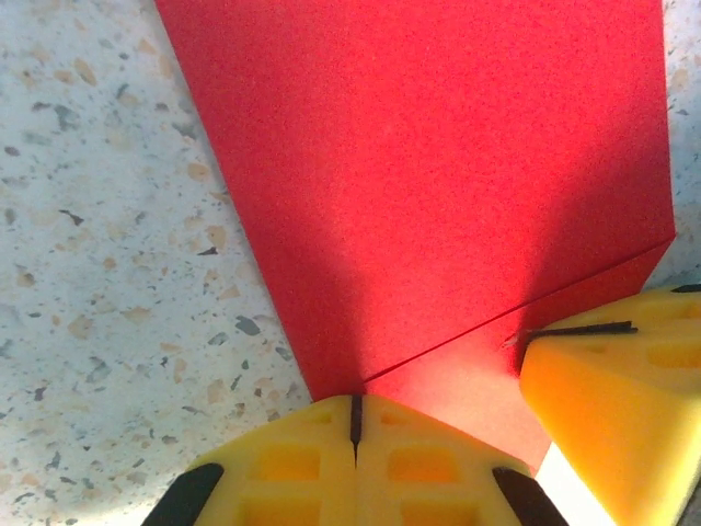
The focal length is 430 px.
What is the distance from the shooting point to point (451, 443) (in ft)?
0.227

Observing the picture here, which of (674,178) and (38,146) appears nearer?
(38,146)

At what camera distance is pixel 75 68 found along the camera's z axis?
62 mm

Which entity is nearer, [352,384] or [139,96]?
[139,96]

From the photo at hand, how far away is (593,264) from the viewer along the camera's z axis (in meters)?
0.101

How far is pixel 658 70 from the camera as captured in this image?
0.091 metres

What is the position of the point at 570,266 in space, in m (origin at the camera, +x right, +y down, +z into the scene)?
(0.051, 0.001, 0.099)

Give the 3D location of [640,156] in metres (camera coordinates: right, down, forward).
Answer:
(0.066, -0.024, 0.096)

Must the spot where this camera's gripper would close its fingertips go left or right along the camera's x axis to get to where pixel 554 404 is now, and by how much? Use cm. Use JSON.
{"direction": "right", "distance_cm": 4.3}

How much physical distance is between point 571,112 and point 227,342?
0.084m

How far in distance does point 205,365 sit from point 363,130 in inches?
2.08

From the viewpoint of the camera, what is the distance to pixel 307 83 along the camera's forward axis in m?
0.072

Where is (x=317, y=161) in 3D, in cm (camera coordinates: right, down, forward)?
(-0.6, -1.8, 7.6)

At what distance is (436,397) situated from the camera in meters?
0.098

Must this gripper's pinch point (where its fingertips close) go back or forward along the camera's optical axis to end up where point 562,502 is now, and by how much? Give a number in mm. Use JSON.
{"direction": "forward", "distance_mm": 30}

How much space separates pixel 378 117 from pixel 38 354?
0.072 meters

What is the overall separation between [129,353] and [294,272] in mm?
33

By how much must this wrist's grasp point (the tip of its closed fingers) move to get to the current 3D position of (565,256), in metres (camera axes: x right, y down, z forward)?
(0.048, -0.035, 0.005)

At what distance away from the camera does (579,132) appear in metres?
0.090

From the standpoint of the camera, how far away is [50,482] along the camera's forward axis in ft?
0.259

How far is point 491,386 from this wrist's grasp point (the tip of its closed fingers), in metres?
0.034

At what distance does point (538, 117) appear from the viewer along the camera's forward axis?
86mm

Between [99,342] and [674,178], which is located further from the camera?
[674,178]

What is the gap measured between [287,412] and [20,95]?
2.80 inches
